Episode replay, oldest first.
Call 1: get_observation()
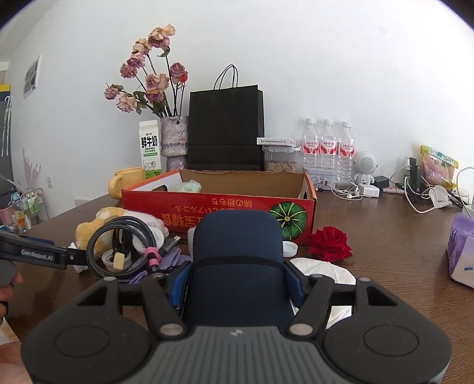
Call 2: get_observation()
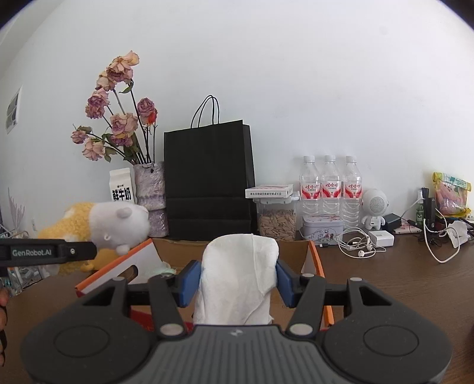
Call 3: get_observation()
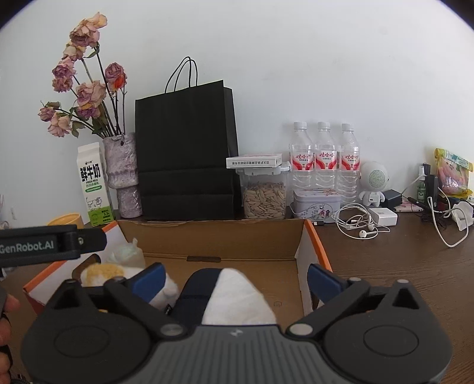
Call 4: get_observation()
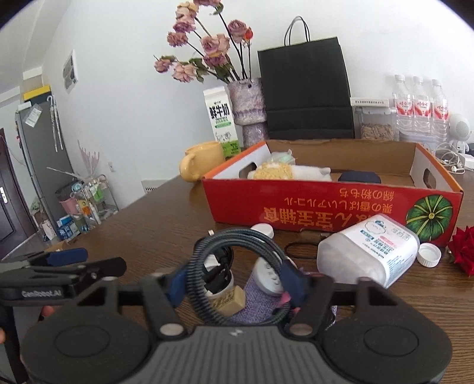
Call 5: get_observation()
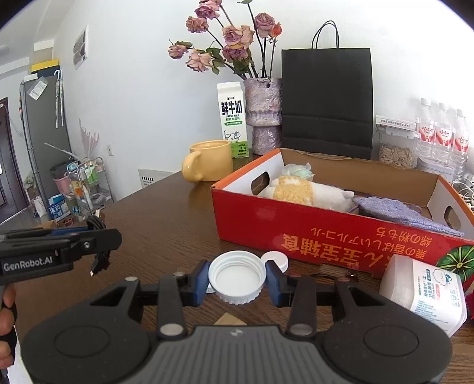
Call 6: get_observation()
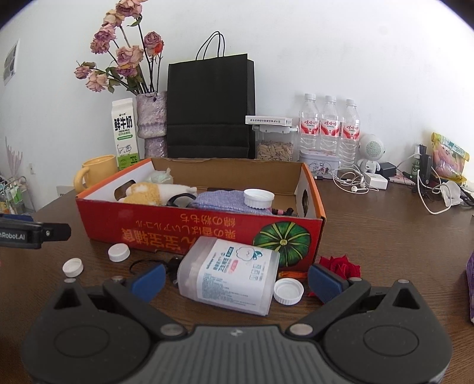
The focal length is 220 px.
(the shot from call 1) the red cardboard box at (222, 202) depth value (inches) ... 12.5
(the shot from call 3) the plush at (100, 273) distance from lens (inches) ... 8.6
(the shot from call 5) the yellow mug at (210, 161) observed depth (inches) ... 18.0
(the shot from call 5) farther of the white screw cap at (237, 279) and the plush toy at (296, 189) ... plush toy
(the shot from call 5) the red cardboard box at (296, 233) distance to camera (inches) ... 8.5
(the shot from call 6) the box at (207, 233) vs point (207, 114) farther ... point (207, 114)
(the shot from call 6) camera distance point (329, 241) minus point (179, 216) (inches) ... 2.6
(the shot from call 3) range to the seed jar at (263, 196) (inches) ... 19.2
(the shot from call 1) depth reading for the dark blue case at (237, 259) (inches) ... 4.4
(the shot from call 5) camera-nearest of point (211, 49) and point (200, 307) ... point (200, 307)
